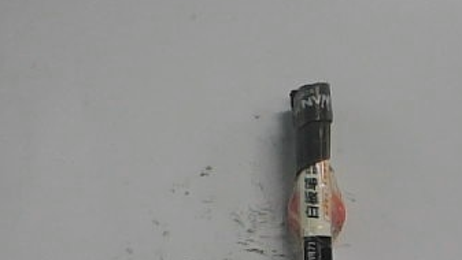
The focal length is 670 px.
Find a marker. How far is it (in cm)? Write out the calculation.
Location: (317, 210)
Endpoints: (289, 204), (343, 204)
Apparent span = 343 - 289 = 54 px
Physical span: about 2.7 cm
Distance = focal length * physical span / apparent span = 670 * 2.7 / 54 = 33.5 cm
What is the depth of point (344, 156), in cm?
36.4
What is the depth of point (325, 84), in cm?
34.6
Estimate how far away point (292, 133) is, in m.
0.37
